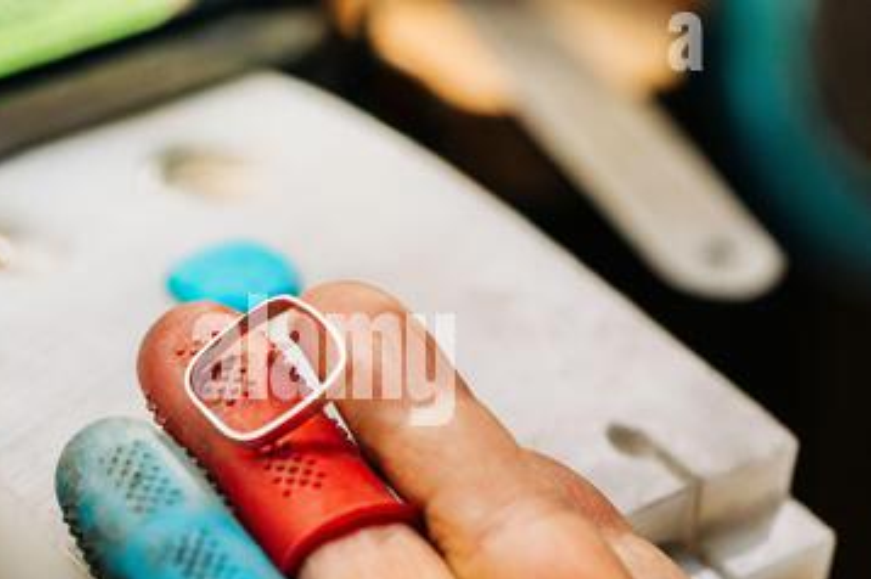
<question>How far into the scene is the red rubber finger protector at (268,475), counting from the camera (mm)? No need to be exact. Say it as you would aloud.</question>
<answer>Three hundred forty-one millimetres.</answer>
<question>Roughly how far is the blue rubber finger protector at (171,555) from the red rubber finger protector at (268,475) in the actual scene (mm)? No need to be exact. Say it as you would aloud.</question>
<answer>Twenty millimetres.</answer>
